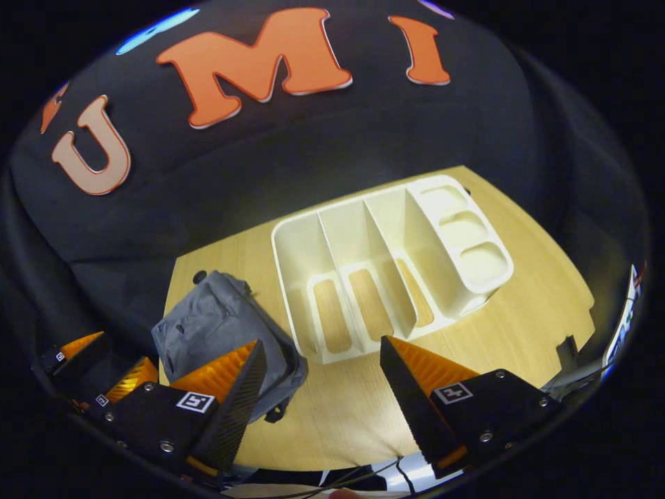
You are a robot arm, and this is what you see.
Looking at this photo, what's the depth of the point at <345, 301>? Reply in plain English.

Depth: 17.2 in.

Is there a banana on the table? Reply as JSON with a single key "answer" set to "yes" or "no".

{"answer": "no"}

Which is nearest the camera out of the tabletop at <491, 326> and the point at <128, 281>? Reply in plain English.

The tabletop at <491, 326> is the nearer one.

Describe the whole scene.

A white divided organizer tray and a dark grey item sit on a light wooden table, with the black and orange fingers of a gripper in the foreground. Behind the table is a dark cloth backdrop with large orange letters on it.

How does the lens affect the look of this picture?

It gives a wide fisheye view with curved distortion and dark corners.

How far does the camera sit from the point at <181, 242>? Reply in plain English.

Roughly 23.9 in.

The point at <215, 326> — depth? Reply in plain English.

Somewhere near 15.2 in.

